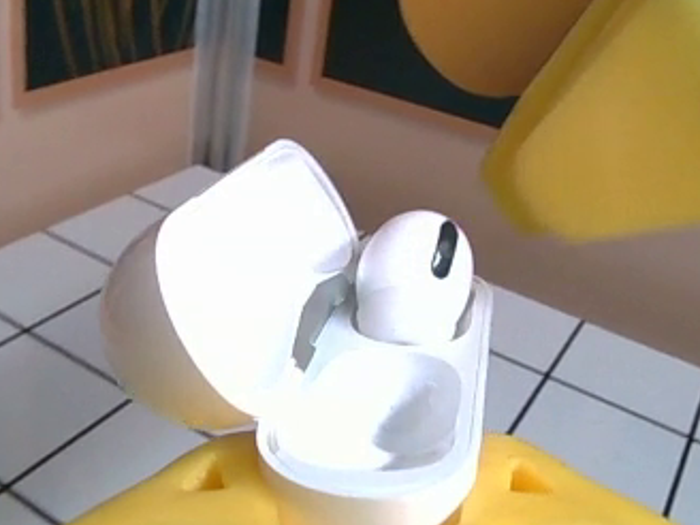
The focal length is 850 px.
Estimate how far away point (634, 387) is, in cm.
59.9
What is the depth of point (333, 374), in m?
0.094
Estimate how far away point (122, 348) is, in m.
0.077
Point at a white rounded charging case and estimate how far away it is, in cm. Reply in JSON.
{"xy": [370, 427], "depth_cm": 8.6}
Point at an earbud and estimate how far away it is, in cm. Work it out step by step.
Location: (412, 278)
Edge pixels: (355, 278), (470, 278)
Size in pixels = 470 − 355 = 115 px
Actual size ≈ 1.5 cm
Distance from the camera = focal length × actual size ÷ size in pixels = 850 × 1.5 ÷ 115 = 11.1 cm
